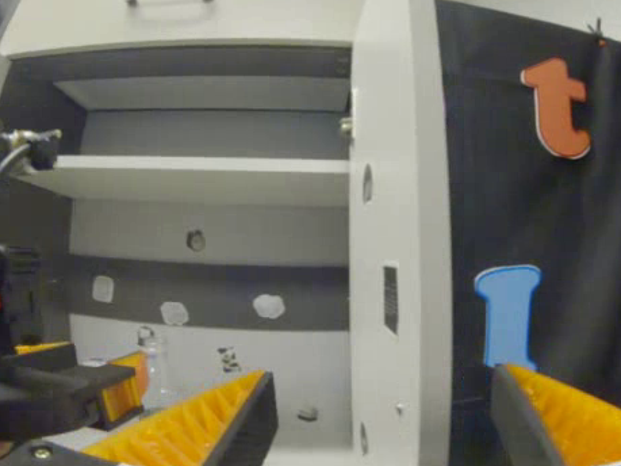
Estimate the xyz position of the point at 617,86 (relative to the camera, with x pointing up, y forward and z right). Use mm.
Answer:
(420, 851, 783)

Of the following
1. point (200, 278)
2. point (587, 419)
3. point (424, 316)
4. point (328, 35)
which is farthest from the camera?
point (200, 278)

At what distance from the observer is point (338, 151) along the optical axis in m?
0.719

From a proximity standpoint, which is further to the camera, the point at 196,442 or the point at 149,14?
the point at 149,14

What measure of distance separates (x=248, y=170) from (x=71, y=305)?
19.48 inches

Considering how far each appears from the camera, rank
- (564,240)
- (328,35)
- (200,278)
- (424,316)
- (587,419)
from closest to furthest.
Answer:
(587,419)
(424,316)
(328,35)
(200,278)
(564,240)

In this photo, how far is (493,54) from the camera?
0.847m

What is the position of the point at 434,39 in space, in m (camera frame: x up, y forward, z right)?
(0.116, 0.203, 0.064)

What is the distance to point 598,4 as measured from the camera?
103.8 centimetres

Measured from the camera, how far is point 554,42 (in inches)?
33.95

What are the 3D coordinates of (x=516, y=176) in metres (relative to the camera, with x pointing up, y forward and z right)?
(0.126, 0.811, 0.421)

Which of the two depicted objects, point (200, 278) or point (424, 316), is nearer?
point (424, 316)

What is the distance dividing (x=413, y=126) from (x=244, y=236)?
543 mm

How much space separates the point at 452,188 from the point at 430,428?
2.253 ft

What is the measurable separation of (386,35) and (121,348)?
27.14 inches

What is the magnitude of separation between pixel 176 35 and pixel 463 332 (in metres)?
0.762

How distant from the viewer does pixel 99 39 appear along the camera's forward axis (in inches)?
17.41

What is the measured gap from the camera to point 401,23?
0.735 ft

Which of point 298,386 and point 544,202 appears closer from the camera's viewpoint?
point 298,386

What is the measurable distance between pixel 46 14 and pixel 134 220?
40.2cm

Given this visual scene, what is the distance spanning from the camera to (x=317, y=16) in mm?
450

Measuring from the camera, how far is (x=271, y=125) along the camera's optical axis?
719 mm

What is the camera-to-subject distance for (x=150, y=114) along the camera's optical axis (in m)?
0.714
